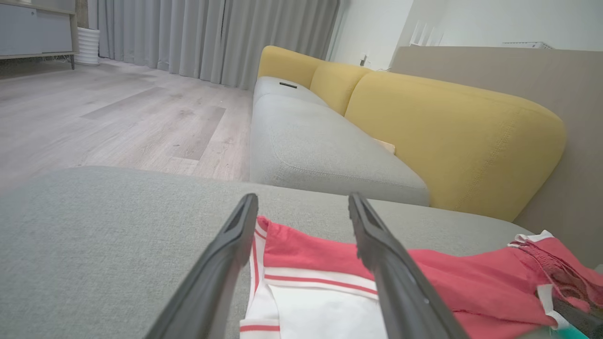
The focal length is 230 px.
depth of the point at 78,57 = 2253 millimeters
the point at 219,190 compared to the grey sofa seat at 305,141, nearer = the point at 219,190
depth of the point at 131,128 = 1317 millimeters
